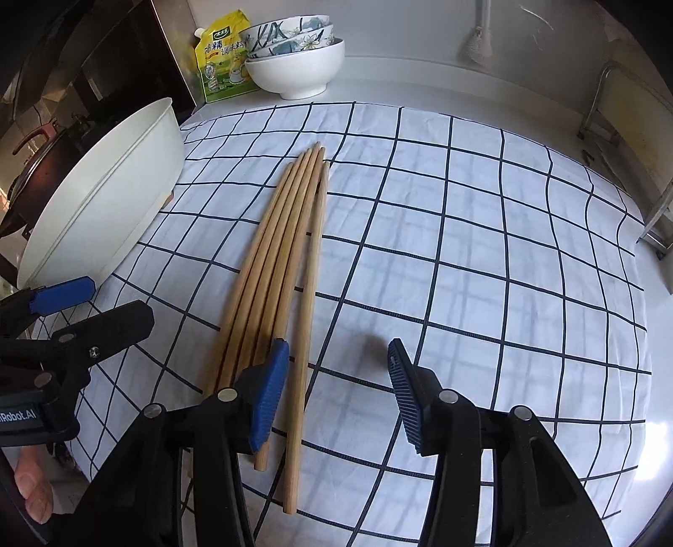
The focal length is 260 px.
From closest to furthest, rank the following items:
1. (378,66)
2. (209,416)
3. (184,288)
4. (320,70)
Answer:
(209,416) → (184,288) → (320,70) → (378,66)

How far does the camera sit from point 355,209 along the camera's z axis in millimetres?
171

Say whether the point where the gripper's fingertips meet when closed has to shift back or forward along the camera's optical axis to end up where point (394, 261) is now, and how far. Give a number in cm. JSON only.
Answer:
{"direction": "forward", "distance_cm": 2.0}

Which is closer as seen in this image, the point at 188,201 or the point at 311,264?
the point at 311,264

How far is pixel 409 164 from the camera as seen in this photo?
0.19 meters

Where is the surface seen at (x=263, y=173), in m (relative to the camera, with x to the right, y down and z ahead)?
(-0.064, -0.097, 0.202)

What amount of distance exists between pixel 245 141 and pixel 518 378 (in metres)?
0.31

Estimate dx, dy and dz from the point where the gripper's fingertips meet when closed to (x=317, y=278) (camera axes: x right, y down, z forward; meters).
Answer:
(-0.013, -0.041, 0.021)

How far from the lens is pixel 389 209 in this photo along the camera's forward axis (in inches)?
6.61

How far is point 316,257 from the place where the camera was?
0.505 ft

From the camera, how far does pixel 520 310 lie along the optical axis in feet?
0.41

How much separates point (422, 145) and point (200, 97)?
0.43m

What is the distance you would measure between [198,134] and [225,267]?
0.801ft

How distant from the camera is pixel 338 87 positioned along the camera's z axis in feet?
0.96

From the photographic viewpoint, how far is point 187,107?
341 mm

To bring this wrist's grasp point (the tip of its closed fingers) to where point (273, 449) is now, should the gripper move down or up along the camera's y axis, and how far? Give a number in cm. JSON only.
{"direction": "down", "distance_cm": 4.5}

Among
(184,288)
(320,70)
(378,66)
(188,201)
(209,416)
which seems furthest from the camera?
(378,66)

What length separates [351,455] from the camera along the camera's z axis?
4.13 inches

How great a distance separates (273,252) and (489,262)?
135 millimetres

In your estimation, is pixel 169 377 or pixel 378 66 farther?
pixel 378 66

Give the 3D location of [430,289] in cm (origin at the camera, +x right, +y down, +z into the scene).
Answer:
(5.1, 0.1, 13.9)

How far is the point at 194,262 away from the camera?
167 mm

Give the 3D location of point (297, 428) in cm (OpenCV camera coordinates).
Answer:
(-2.0, 6.9, 11.2)

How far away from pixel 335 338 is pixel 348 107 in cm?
21.4

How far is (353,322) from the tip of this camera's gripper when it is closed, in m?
0.02

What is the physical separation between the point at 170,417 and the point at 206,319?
0.283 ft

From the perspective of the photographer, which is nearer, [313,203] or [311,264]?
[311,264]
